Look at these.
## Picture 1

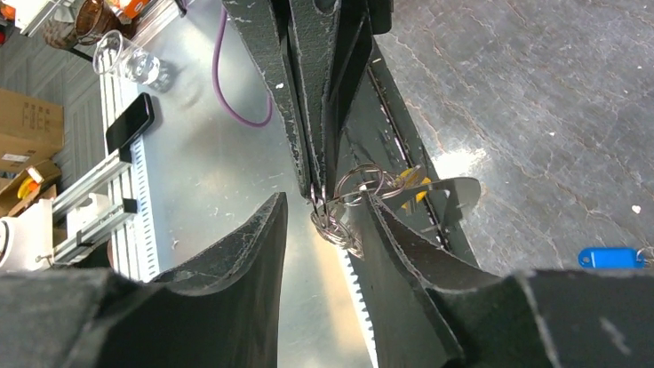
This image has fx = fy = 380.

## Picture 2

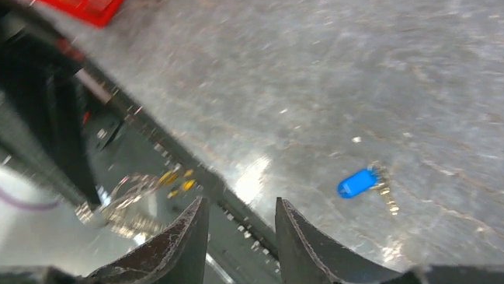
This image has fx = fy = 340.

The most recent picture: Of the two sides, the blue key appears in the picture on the right.
